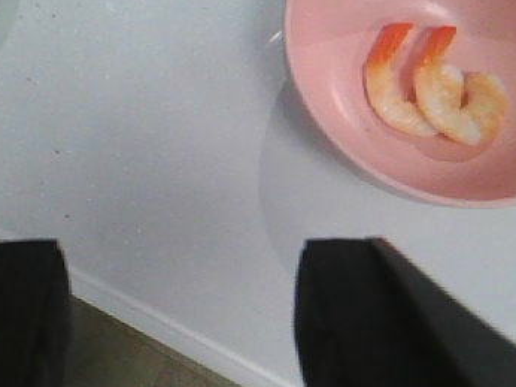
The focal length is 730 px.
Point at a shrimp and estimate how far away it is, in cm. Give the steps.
Position in the image: (397, 111)
Endpoints: (382, 30), (406, 134)
Apparent span = √((406 − 382)² + (134 − 30)²) = 107 px
Real span ≈ 5.0 cm
Distance from the camera = focal length × real span / apparent span = 730 × 5.0 / 107 = 34.1 cm
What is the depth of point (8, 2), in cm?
35.0
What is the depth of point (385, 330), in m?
0.089
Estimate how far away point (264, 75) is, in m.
0.348
